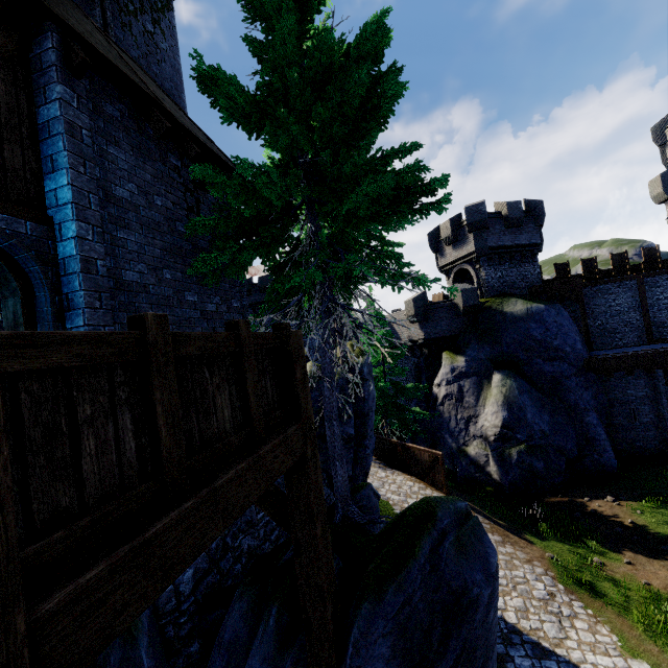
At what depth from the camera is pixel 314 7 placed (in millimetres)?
6207

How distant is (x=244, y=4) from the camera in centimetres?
672

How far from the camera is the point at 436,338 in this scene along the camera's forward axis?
966 inches

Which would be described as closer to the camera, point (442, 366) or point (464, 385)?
point (464, 385)

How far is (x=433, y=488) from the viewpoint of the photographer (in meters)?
16.3

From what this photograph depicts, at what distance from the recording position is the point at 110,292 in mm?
5387

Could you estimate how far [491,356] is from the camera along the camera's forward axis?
21.2m

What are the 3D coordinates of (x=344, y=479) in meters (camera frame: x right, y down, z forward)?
(0.20, 2.68, 6.15)

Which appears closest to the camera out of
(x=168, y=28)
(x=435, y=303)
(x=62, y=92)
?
(x=62, y=92)

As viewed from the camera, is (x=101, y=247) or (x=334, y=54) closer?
(x=101, y=247)

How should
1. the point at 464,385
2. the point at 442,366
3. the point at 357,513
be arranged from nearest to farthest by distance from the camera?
the point at 357,513 → the point at 464,385 → the point at 442,366

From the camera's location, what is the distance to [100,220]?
194 inches

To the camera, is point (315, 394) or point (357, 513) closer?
point (357, 513)

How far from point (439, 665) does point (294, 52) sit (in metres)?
8.47

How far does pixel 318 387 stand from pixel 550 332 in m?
17.4

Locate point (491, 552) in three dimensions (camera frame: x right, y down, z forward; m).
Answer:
(2.37, 3.30, 5.04)

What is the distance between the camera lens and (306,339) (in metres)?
36.3

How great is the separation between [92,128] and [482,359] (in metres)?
21.3

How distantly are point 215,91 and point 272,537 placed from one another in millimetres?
9173

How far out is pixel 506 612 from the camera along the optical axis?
10102 mm

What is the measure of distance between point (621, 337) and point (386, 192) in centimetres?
2890

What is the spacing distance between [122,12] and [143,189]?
30.2 ft

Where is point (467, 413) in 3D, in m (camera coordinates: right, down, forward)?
(8.17, 4.90, 20.52)
